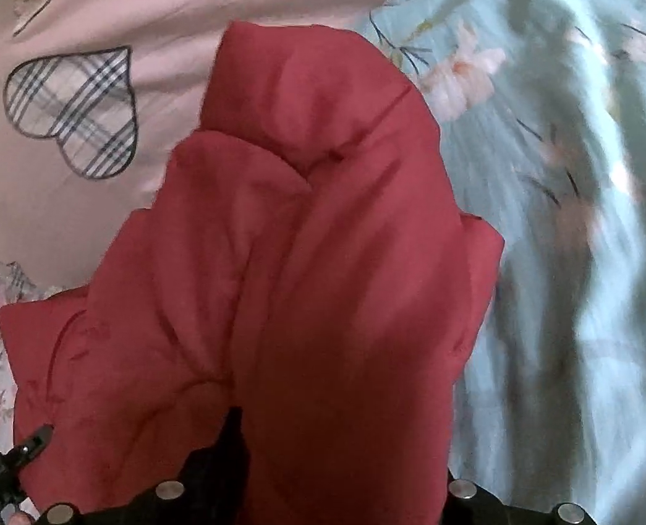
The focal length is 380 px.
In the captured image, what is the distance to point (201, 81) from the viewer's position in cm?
35.5

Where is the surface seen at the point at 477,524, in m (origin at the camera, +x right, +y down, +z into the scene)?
(0.032, 0.052, 0.059)

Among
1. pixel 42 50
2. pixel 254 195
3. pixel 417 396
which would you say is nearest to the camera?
pixel 417 396

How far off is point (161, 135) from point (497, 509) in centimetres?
45.9

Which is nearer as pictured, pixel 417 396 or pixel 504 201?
pixel 417 396

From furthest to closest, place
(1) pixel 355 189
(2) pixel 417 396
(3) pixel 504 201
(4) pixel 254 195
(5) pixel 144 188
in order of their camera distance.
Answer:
(5) pixel 144 188 → (3) pixel 504 201 → (4) pixel 254 195 → (1) pixel 355 189 → (2) pixel 417 396

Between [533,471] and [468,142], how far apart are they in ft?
0.59

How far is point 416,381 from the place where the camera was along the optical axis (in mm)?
79

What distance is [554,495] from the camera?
0.10 meters

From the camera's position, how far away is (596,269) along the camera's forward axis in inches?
5.05

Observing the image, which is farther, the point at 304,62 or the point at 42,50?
the point at 42,50

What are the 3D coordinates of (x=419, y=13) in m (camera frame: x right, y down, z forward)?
(0.077, -0.203, 0.252)

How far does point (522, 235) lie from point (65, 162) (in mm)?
512

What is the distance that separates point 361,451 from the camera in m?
0.07

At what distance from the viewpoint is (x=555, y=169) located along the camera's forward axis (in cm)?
16.1

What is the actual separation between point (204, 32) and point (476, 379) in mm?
361

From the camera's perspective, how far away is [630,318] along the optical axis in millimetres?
112

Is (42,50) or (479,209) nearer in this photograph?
(479,209)

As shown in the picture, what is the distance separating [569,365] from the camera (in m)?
0.12

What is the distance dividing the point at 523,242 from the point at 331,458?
141mm

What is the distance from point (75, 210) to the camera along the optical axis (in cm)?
48.7

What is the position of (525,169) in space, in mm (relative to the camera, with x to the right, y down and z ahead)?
(105, -52, 176)
